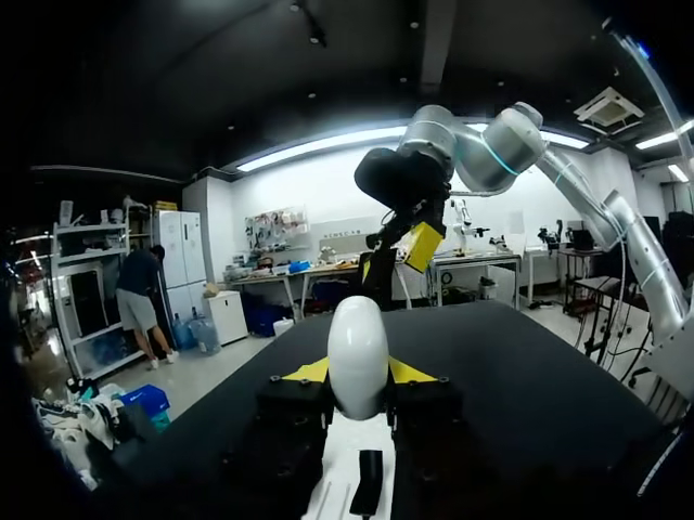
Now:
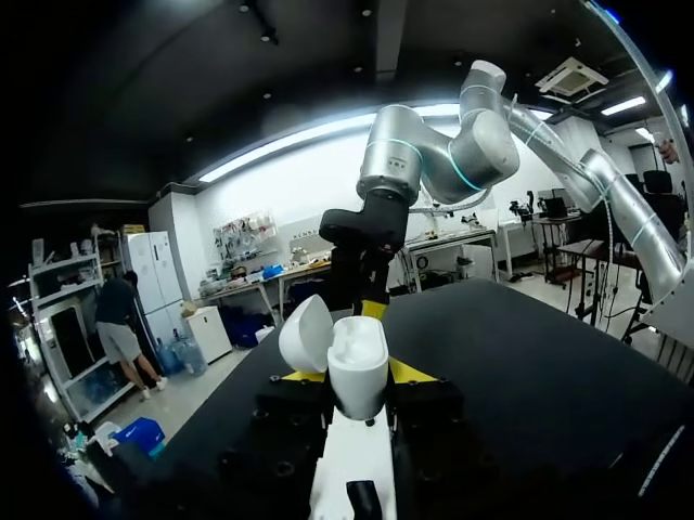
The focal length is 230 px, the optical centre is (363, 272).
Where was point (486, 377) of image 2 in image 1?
[485, 388]
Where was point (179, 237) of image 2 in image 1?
[210, 220]
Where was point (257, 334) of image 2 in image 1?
[275, 324]
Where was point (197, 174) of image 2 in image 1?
[236, 163]
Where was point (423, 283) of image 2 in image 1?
[444, 298]
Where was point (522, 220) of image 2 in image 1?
[548, 248]
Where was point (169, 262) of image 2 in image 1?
[198, 243]
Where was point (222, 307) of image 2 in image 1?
[244, 293]
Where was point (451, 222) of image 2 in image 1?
[479, 242]
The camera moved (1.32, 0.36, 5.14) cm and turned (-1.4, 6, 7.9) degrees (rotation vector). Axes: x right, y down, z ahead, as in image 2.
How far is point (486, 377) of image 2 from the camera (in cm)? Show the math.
In image 1: (485, 388)
Lens distortion: too large to triangulate
Depth ~ 25.0 cm
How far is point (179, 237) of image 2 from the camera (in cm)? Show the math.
In image 1: (210, 220)
Lens distortion: too large to triangulate
Depth ~ 268.9 cm
